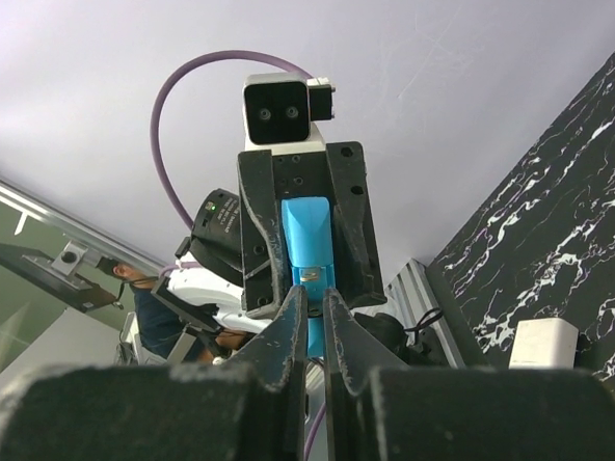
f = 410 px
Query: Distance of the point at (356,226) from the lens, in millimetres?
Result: About 196mm from the camera.
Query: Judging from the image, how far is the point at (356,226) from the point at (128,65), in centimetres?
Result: Estimated: 64.6cm.
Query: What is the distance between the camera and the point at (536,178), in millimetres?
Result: The point at (536,178) sits about 591mm away.
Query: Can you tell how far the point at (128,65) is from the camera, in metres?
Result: It's roughly 0.687m from the lens.
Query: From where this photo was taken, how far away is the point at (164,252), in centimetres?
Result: About 83.4cm.
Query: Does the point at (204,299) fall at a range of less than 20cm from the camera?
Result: No.
